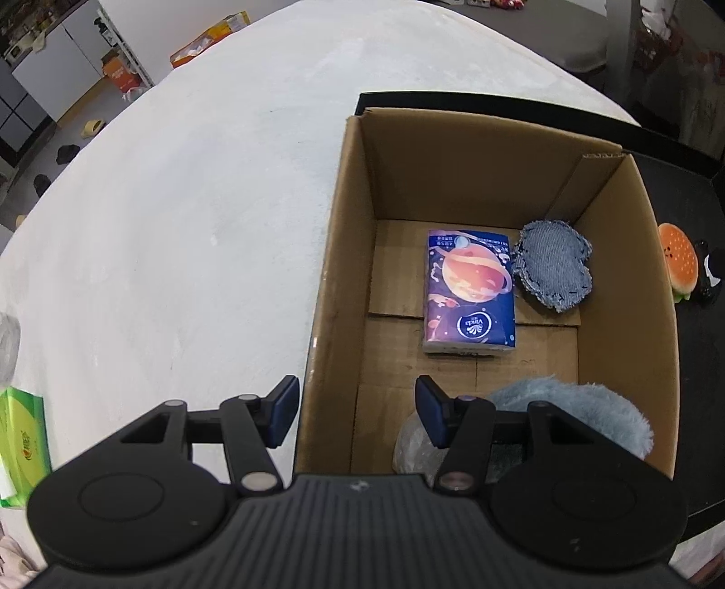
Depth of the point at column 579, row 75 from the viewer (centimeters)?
31.4 centimeters
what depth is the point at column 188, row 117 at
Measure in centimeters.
34.5 centimeters
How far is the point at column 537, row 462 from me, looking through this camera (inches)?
2.4 inches
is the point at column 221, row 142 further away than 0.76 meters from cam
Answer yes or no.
no
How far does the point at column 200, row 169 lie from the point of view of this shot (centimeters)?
29.9 centimeters
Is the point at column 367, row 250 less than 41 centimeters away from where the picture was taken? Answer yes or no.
yes
